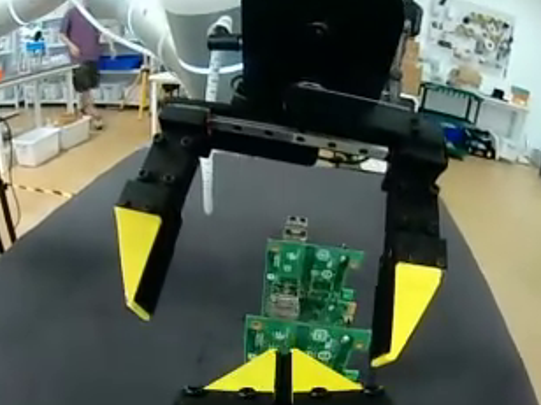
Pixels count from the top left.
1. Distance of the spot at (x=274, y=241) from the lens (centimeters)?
24.7 centimeters
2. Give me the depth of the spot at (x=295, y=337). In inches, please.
7.1 inches
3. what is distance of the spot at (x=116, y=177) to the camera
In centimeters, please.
67.8 centimeters
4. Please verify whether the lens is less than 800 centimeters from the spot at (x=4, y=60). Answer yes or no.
yes
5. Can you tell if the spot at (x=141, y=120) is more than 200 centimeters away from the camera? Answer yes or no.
yes
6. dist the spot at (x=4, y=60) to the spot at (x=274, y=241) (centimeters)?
608.1 centimeters
